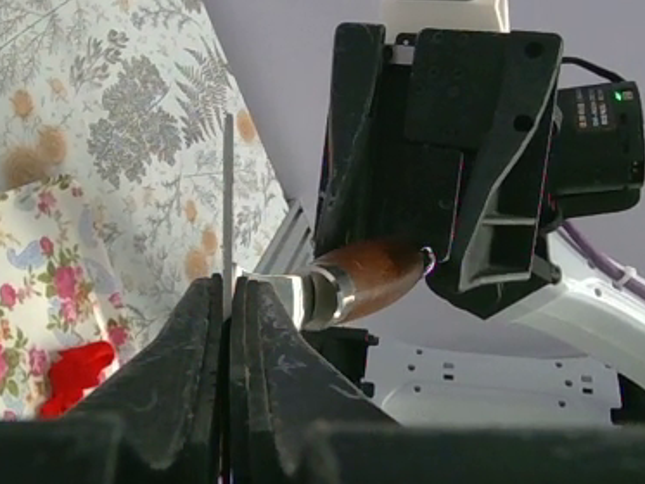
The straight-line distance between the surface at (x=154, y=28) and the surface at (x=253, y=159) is 0.205 meters.
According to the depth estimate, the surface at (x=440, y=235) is 0.317 meters from the camera.
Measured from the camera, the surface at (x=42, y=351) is 0.496 meters away.
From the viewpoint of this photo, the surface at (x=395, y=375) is 0.615 meters away.
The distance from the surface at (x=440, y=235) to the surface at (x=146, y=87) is 0.437 meters.
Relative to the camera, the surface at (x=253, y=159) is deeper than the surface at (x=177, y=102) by 0.135 meters.
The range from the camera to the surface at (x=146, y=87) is 0.672 meters.
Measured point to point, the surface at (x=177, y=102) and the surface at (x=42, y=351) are 0.313 meters apart.
